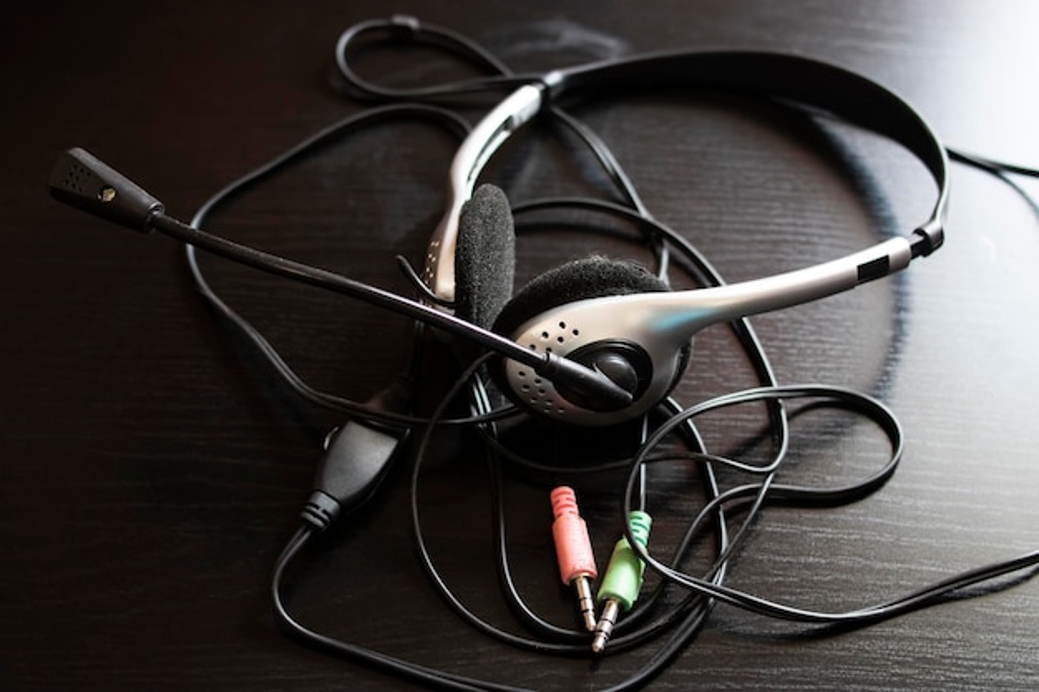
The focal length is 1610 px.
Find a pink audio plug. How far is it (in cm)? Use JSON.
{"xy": [575, 551], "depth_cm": 45.3}
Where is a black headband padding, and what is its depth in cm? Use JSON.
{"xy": [769, 85], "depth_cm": 58.2}
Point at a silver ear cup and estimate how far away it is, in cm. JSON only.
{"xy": [591, 339], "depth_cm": 44.5}
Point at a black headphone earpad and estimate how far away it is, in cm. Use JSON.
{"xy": [581, 289], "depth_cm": 44.4}
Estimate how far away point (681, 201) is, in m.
0.550
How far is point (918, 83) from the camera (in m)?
0.590
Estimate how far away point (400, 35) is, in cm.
61.1
